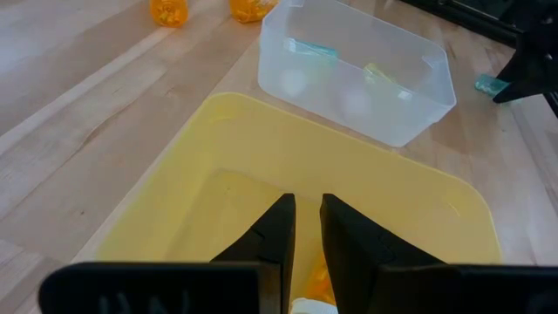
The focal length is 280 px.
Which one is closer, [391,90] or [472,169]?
[391,90]

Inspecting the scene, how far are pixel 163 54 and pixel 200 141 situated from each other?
0.487 feet

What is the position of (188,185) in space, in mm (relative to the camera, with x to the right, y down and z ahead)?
(-66, 18, 202)

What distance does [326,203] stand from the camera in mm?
95

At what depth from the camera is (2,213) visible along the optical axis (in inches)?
6.38

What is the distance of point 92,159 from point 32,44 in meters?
0.144

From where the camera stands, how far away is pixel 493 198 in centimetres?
29.0

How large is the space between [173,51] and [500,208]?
0.375 m

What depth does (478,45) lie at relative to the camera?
578 millimetres

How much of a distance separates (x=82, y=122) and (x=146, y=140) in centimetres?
4.9

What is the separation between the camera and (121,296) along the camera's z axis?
0.115ft

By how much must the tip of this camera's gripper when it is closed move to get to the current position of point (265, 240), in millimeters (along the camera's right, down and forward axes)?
(-14, 1, -41)

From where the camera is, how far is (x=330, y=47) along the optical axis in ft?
1.169

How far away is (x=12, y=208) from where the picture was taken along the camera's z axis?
0.165 metres

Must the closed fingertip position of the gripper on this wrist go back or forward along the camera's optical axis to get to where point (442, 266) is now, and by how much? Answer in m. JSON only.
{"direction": "back", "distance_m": 0.072}

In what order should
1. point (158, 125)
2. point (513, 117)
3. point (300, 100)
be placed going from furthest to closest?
point (513, 117) → point (300, 100) → point (158, 125)

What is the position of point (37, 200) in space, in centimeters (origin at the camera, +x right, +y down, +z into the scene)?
(-15.0, 2.5, 17.2)

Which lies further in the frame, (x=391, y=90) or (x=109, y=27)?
(x=109, y=27)

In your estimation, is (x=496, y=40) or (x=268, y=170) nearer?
(x=268, y=170)

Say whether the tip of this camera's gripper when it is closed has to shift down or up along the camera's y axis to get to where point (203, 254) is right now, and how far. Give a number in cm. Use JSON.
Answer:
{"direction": "down", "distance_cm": 4.1}

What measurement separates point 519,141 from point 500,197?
0.140 meters

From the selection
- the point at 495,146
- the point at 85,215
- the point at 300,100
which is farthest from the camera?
the point at 495,146

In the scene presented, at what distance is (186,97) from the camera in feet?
0.853

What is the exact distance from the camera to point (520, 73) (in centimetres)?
40.9

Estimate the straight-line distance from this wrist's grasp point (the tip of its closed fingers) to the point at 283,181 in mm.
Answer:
116

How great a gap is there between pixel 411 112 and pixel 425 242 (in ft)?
0.376

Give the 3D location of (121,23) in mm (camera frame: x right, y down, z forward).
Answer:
(-172, -146, 301)
